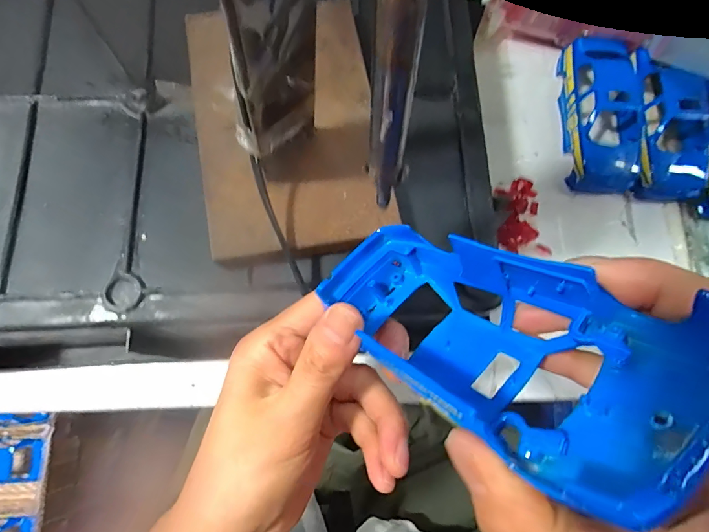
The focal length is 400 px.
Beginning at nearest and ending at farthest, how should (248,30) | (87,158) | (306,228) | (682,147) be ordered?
(248,30) → (306,228) → (87,158) → (682,147)

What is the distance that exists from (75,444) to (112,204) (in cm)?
41.6

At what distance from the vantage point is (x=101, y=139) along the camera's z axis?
9.37 inches

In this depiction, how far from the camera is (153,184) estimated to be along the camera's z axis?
0.767ft

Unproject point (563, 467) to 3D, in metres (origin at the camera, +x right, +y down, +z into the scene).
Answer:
(0.049, 0.047, 0.094)

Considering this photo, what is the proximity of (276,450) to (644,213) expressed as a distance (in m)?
0.344

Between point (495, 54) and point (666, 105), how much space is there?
0.464 ft

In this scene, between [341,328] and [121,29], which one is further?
[121,29]

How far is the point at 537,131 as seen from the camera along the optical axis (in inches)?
13.78

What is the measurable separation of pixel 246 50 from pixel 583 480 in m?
0.150

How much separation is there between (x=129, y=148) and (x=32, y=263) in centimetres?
8.2

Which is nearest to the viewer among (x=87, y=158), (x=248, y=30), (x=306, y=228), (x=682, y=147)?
(x=248, y=30)

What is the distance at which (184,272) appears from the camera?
22.4 centimetres

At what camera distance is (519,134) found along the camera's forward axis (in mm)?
348

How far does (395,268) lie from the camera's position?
0.626 ft

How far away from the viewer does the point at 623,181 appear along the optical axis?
1.092 ft

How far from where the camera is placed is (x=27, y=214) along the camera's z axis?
0.225 m

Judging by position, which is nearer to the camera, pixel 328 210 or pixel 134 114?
pixel 328 210

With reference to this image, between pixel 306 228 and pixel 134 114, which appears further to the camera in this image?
pixel 134 114

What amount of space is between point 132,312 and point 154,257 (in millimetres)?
31

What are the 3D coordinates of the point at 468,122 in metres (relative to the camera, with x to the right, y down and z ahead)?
(0.070, -0.088, 0.247)

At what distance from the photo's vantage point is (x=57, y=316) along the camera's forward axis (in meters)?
0.211

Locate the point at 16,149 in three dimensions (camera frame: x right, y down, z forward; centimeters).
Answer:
(-19.6, -6.7, 23.4)
